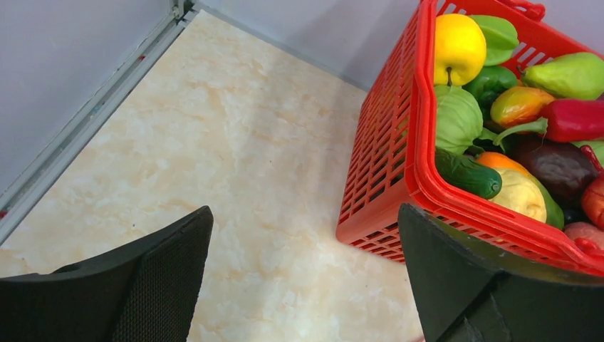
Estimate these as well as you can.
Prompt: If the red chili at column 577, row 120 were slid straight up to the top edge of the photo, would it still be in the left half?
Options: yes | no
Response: no

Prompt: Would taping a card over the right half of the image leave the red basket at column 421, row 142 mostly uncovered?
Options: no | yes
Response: no

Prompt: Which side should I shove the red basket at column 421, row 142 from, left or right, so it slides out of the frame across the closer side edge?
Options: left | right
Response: left

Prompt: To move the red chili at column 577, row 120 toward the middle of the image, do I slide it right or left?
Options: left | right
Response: left

